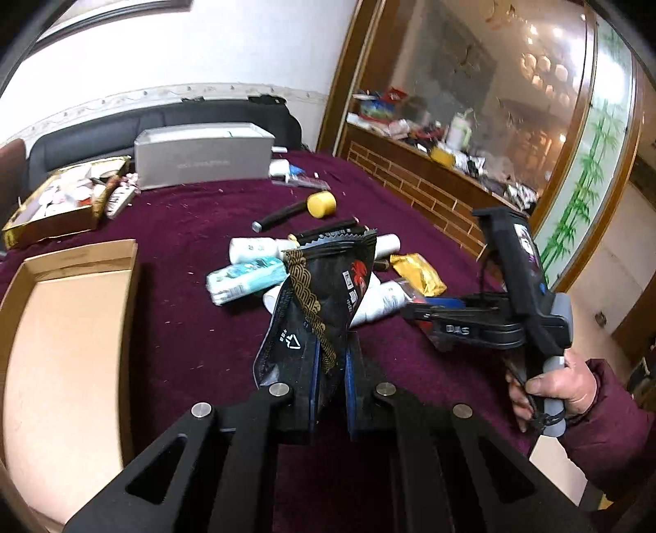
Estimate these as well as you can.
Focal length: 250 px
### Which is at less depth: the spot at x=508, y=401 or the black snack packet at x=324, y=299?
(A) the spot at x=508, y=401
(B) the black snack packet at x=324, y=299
B

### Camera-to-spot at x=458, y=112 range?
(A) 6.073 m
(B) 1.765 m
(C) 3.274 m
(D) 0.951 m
D

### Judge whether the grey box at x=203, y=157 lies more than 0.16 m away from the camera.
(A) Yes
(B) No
A

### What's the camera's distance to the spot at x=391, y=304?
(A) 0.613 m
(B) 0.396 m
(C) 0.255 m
C

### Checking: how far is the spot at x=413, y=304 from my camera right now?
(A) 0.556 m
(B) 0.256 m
B

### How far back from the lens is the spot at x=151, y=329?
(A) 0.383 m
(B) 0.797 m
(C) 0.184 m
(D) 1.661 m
C

